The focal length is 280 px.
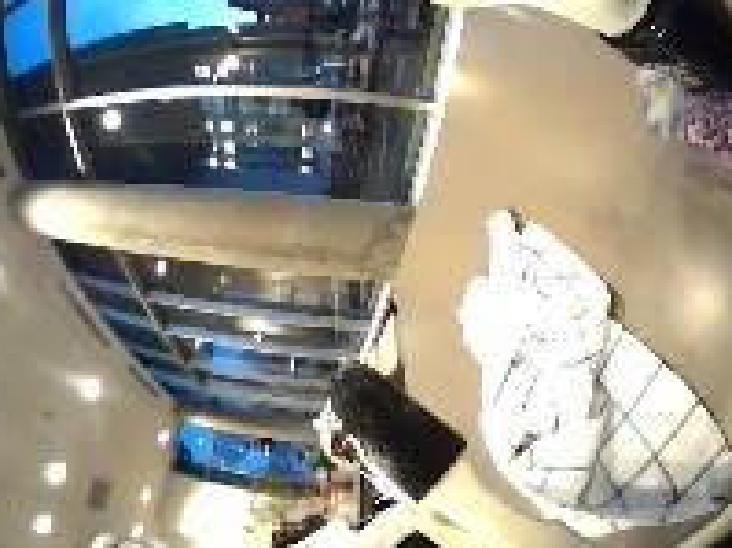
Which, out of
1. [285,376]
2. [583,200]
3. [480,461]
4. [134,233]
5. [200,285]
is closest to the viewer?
[583,200]

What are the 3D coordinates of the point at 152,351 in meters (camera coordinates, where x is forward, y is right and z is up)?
(4.149, -3.770, -1.554)

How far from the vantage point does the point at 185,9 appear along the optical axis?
139.0 cm

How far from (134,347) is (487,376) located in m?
5.813

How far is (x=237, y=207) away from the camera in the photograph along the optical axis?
5.683ft

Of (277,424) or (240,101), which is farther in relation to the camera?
(277,424)

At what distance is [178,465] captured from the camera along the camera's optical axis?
492.7cm

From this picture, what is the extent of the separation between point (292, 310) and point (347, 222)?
212.6cm

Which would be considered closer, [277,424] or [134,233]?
[134,233]

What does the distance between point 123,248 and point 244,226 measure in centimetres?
117.2

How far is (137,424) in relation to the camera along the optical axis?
3.905 meters

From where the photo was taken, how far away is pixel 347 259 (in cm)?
190.8

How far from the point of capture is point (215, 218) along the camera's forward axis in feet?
5.558

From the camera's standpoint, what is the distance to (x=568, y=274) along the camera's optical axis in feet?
0.960

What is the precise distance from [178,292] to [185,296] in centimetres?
13.4

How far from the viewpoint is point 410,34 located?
5.307 feet

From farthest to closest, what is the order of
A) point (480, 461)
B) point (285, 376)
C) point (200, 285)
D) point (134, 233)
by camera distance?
point (285, 376) → point (200, 285) → point (134, 233) → point (480, 461)

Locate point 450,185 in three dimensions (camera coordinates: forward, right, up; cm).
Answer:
(65.7, 21.3, 21.1)

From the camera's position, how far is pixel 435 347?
0.692 metres

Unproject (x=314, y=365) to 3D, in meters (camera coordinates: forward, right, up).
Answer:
(4.950, -0.894, -1.684)

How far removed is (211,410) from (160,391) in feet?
3.989

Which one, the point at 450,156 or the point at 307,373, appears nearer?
the point at 450,156

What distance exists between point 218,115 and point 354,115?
1176 mm
